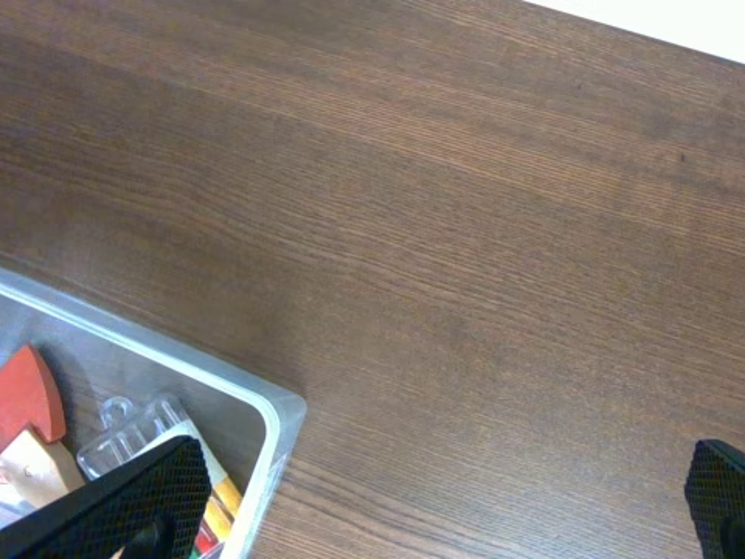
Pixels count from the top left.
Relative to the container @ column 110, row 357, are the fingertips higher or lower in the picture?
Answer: lower
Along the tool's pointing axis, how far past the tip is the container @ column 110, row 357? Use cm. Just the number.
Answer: 24.1
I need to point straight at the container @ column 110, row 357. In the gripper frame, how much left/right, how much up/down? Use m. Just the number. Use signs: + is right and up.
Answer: -0.249, -0.138
